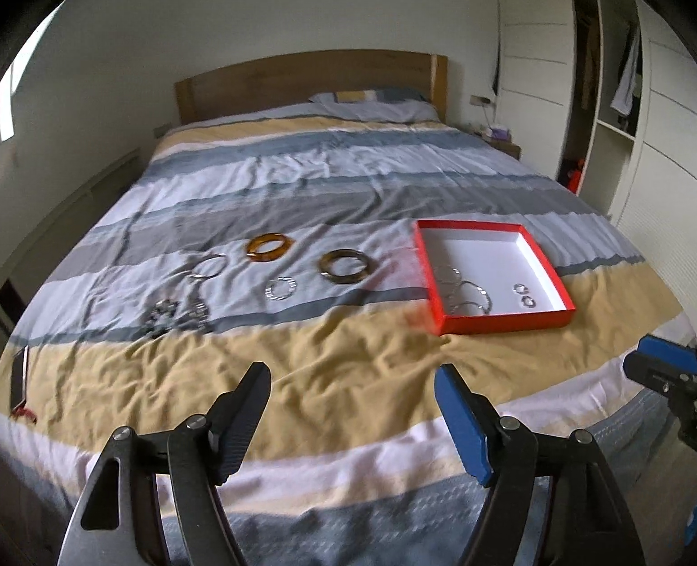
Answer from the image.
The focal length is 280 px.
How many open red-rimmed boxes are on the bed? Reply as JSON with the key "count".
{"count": 1}
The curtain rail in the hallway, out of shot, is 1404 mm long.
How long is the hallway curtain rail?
1404 mm
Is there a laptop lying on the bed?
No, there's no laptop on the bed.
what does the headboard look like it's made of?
Wood, by the look of it
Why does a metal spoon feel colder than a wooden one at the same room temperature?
Metal conducts heat away from your hand faster than wood does.
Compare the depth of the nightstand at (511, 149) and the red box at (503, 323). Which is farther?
the nightstand
